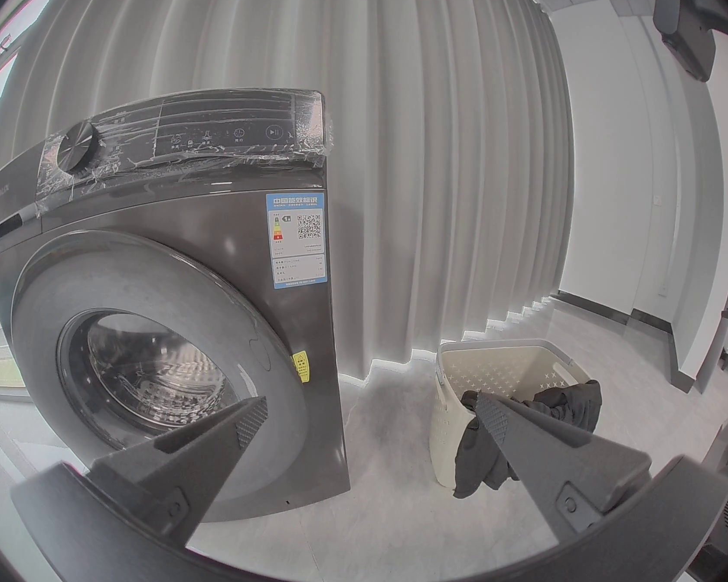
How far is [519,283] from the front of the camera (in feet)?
4.41

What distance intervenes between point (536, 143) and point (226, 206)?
1694 mm

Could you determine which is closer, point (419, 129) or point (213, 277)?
point (213, 277)

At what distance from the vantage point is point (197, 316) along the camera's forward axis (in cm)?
21.0

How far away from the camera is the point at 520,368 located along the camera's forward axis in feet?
1.97

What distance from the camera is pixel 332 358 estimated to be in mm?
328

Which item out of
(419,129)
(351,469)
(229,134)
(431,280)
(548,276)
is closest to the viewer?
(229,134)

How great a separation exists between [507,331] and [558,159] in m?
1.38

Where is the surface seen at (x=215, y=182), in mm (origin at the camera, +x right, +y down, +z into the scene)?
(-155, -113, 196)

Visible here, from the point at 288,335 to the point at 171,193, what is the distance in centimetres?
21.8

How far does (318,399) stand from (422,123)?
0.89 metres

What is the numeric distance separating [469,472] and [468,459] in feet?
0.10

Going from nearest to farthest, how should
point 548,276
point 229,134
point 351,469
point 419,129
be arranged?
point 229,134 < point 351,469 < point 419,129 < point 548,276

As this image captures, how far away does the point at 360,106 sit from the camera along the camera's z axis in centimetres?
58.1

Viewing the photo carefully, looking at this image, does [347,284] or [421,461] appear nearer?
[421,461]

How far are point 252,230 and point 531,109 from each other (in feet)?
5.69

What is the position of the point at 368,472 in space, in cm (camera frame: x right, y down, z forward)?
(1.1, 53.5, 55.9)

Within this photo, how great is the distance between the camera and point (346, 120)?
23.98 inches

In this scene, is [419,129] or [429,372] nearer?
[419,129]

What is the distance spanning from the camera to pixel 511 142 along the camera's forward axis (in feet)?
3.23

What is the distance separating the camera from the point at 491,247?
1086 mm

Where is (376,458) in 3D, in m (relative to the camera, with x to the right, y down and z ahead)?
(0.037, 0.520, 0.603)

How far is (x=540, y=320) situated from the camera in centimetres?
138.7
